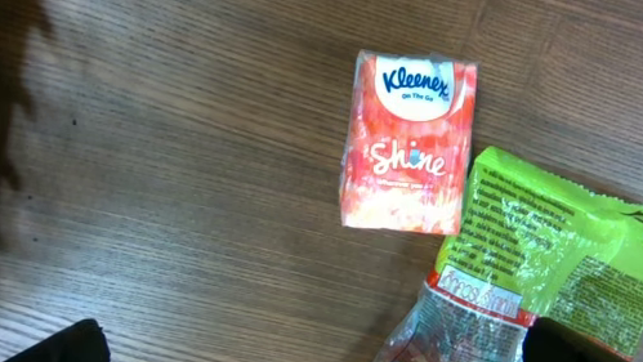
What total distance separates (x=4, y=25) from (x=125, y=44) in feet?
0.182

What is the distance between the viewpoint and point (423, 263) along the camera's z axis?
0.221 metres

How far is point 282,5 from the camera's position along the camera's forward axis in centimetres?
19.4

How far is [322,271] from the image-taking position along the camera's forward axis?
0.220 metres

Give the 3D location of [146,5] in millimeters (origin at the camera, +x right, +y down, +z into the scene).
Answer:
(-80, -80, 192)

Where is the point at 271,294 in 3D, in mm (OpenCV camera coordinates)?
(-27, 61, 222)

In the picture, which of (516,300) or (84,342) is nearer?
(84,342)

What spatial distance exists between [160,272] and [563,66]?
0.227 meters

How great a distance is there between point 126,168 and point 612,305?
25.4cm

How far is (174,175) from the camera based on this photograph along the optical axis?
0.208 meters

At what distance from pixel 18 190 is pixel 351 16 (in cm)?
18.5

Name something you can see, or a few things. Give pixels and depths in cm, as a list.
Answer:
- orange Kleenex tissue pack (411, 142): 17.5 cm

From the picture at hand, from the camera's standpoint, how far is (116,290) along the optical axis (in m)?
0.219

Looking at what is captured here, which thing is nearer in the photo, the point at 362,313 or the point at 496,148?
the point at 496,148

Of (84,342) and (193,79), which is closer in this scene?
(84,342)

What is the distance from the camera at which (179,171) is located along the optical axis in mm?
207

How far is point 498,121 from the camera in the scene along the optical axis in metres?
0.208

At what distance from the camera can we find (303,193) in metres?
0.211
